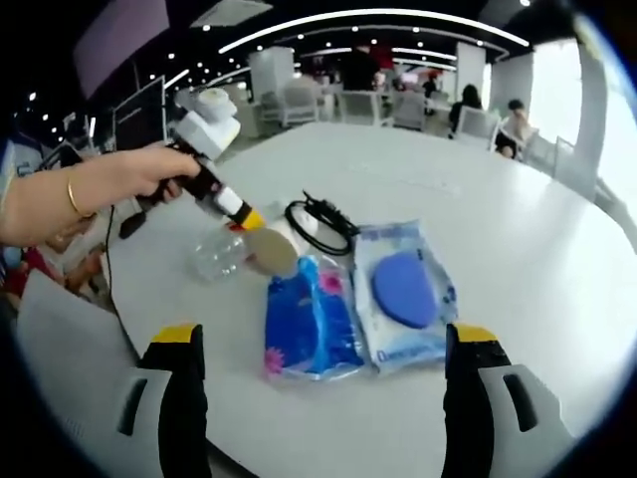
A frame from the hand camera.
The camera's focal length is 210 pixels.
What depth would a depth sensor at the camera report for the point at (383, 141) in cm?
About 71.6 centimetres.
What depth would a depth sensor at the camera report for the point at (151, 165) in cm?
About 15.5 centimetres.
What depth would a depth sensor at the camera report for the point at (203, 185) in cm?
About 19.8 centimetres.
